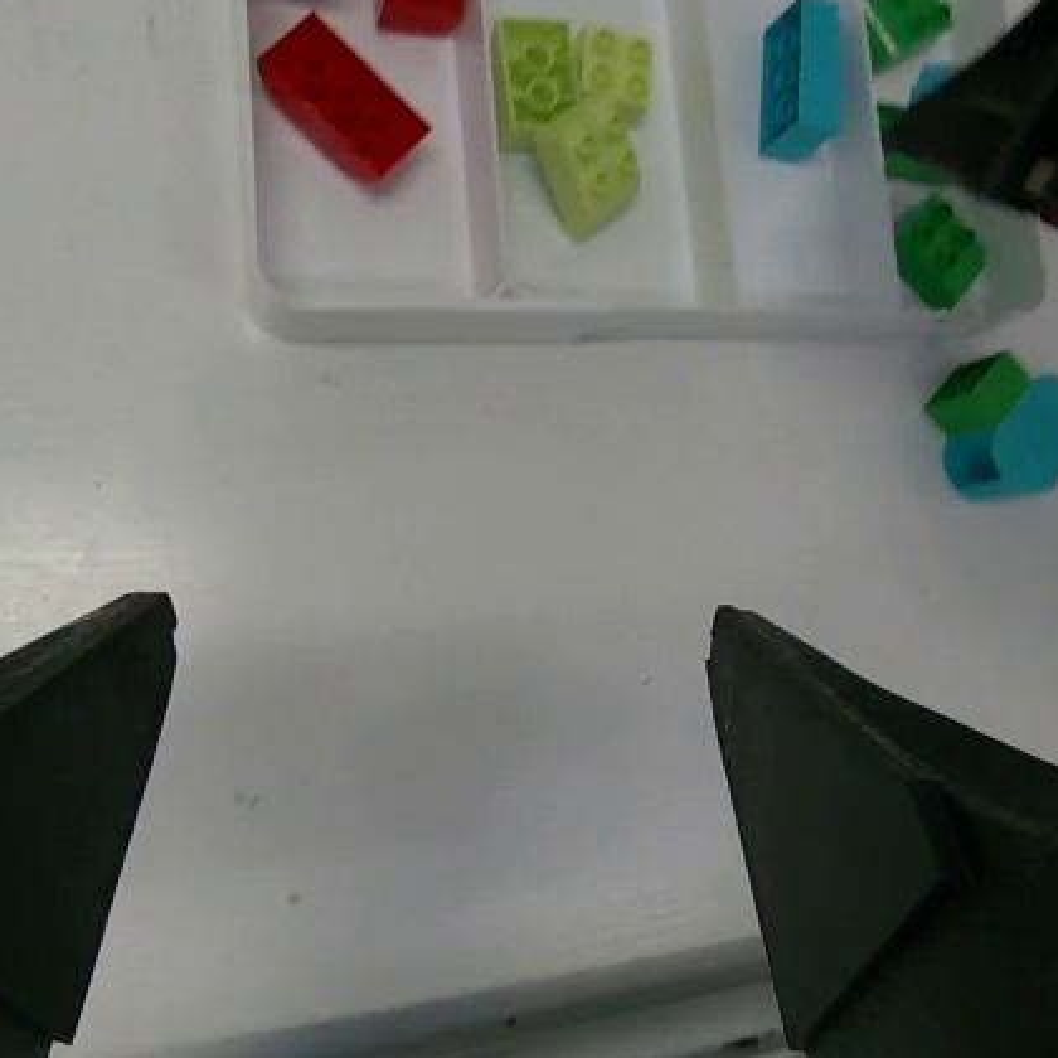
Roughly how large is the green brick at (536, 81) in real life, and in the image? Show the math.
Real span ≈ 4.6 cm
Endpoints: (536, 21), (536, 129)
Span in pixels = 129 − 21 = 108 px
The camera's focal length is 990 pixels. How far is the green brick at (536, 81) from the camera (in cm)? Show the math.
Depth = focal length × real span ÷ span in pixels = 990 × 4.6 ÷ 108 = 42.2 cm
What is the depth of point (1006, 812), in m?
0.071
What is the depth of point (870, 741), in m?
0.090
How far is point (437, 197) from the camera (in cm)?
40.6
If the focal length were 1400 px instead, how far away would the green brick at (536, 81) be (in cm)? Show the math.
Depth = focal length × real span ÷ span in pixels = 1400 × 4.6 ÷ 108 = 59.6 cm
